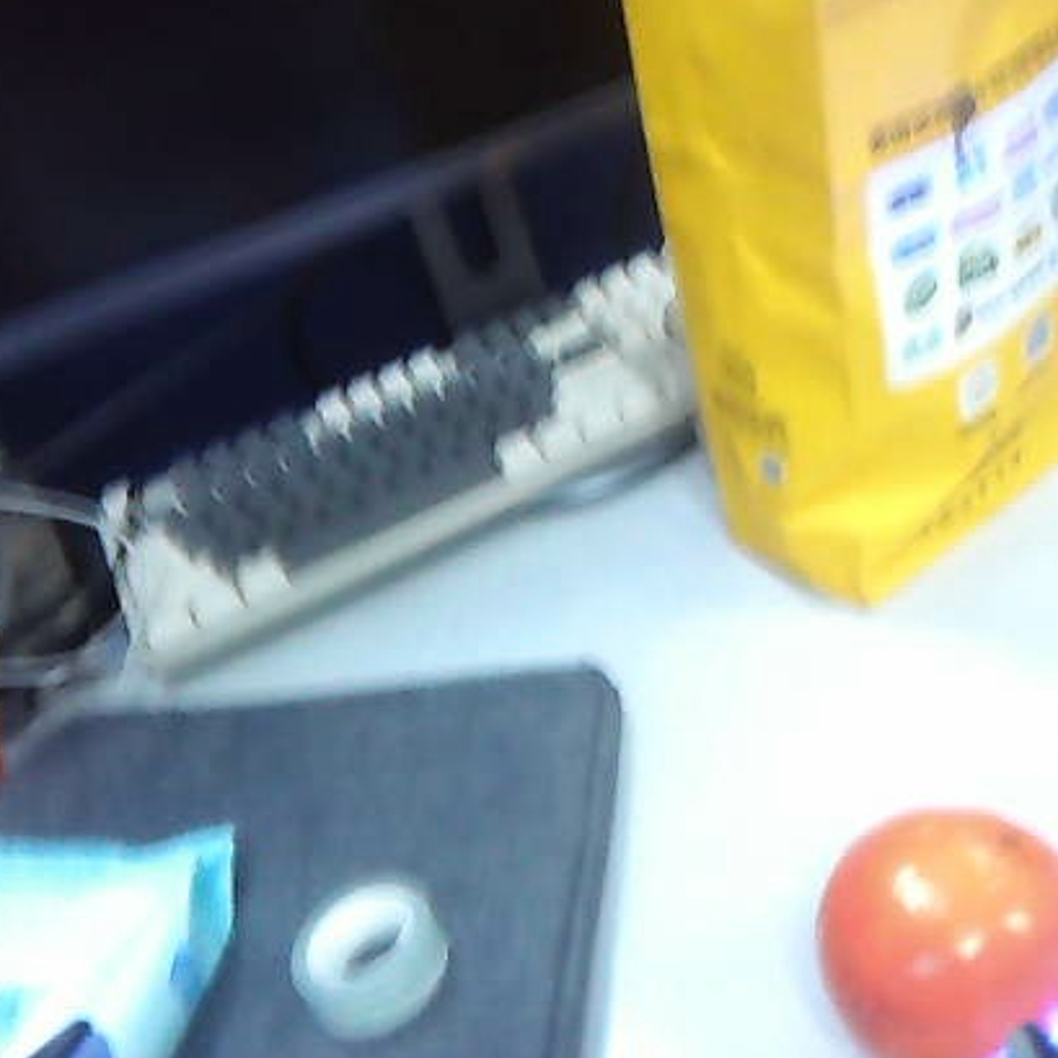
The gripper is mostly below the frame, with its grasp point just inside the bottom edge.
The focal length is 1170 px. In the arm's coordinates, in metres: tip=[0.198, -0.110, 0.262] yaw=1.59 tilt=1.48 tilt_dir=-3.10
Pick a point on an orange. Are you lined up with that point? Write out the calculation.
Orange: pixel (955, 942)
Where the gripper would land if lowered vertically: below the picture
Offset right in the picture ≈ 0.035 m
Offset up in the picture ≈ 0.137 m
Picture right, in the arm's axes = (cos(yaw), sin(yaw)) = (cos(1.59), sin(1.59)) = (-0.019, 1.000)
Picture up, in the arm's axes = (-sin(yaw), cos(yaw)) = (-1.000, -0.019)
Move = offset right × picture right + offset up × picture up = 0.035 × (-0.019, 1.000) + 0.137 × (-1.000, -0.019) = (-0.138, 0.032) m
Goal = tip + move = (0.198, -0.110) + (-0.138, 0.032) = (0.060, -0.078) m
Length of the move = √((-0.138)² + 0.032²) = 0.142 m
Lined up (within 0.02 m)? 0.142 ≥ 0.02, so no
